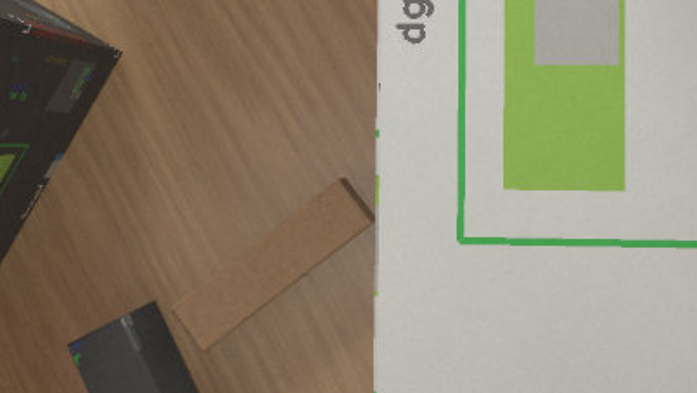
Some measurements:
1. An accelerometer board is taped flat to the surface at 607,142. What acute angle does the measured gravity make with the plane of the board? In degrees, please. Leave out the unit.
90
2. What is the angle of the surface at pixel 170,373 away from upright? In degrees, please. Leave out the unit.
0
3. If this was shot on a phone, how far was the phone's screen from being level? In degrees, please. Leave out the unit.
8
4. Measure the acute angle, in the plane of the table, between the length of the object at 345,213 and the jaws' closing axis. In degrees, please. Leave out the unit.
36
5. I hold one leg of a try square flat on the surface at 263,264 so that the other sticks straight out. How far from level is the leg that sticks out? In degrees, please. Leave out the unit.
90
